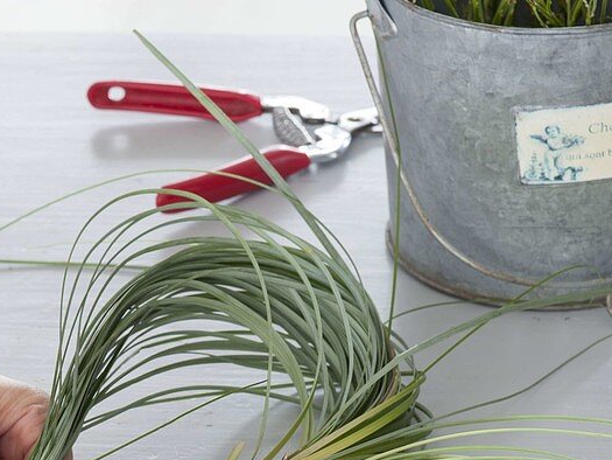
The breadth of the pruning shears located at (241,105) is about 6 centimeters.
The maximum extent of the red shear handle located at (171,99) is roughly 11 centimeters.
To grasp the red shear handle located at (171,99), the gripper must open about 2 centimeters.
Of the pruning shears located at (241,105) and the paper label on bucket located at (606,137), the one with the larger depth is the pruning shears.
